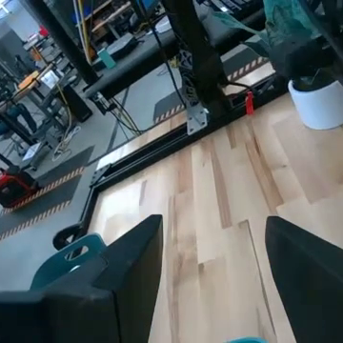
### So how much further back is the spot at x=151, y=117 than the spot at x=111, y=213, then, in metres?
2.355 meters.

### So how much further back is the white pot at x=327, y=103 than the spot at x=309, y=41, then, in metres?
0.138 meters.

### So how much further back is the spot at x=212, y=75 than the spot at x=289, y=43, then, in metres?
0.276 meters.

### So how much further back is the spot at x=31, y=82 than the spot at x=322, y=126, then, in metres?
3.600 meters.

### how far is the white pot at x=327, y=103 from the spot at x=111, y=213 in real life
(Unit: metres)
0.469 meters.

### Distance, the spot at x=31, y=82 to the spot at x=151, y=117, in metres?
2.023 meters.

